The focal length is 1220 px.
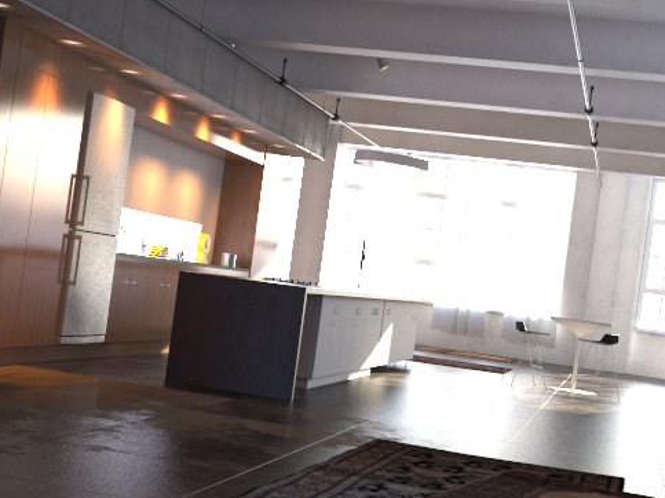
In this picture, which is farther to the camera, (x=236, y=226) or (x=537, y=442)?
(x=236, y=226)

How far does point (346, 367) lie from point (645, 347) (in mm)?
11815

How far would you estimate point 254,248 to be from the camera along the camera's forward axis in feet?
53.1

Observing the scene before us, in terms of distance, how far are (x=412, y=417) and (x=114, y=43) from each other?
13.0 ft

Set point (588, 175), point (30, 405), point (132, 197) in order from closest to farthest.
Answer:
point (30, 405) < point (132, 197) < point (588, 175)

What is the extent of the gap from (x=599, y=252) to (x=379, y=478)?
677 inches

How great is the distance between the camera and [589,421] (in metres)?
11.9

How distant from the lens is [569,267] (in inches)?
916

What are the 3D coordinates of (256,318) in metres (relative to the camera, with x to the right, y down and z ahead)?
(-0.64, 0.59, 10.35)

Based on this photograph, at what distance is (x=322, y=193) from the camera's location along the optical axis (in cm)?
2154

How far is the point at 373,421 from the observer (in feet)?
31.0

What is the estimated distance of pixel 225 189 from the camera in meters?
16.3

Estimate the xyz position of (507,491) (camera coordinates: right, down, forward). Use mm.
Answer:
(959, 1331, 6645)

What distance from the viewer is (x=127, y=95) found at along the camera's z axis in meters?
11.7

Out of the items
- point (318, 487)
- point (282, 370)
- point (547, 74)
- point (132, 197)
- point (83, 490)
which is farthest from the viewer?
point (547, 74)

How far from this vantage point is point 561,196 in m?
23.4

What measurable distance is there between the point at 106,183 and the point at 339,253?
13328mm

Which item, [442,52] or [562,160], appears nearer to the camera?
[442,52]

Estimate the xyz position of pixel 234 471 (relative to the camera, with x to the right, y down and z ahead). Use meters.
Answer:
(-0.51, 1.16, 6.33)

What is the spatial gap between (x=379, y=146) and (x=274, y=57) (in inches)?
181

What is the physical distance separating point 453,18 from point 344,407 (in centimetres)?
447

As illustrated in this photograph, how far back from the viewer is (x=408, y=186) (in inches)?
947

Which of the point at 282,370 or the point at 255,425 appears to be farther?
the point at 282,370
